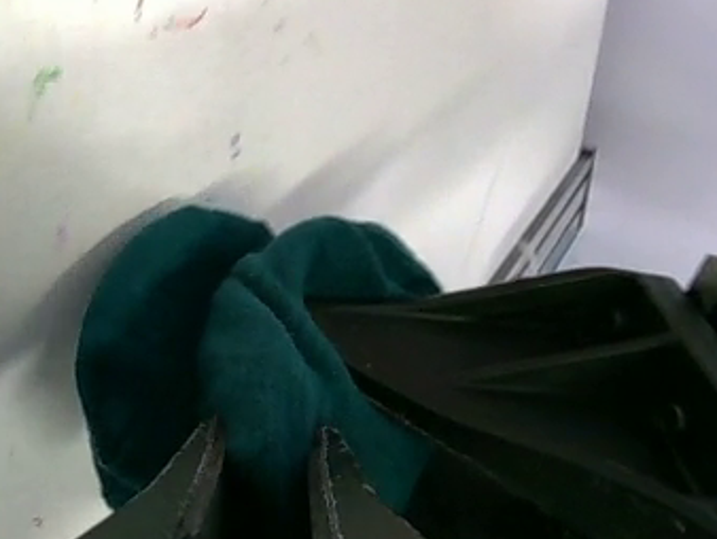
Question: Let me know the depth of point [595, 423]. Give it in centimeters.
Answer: 16.0 centimetres

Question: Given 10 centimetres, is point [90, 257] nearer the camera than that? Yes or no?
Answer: no

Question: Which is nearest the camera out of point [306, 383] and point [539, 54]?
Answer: point [306, 383]

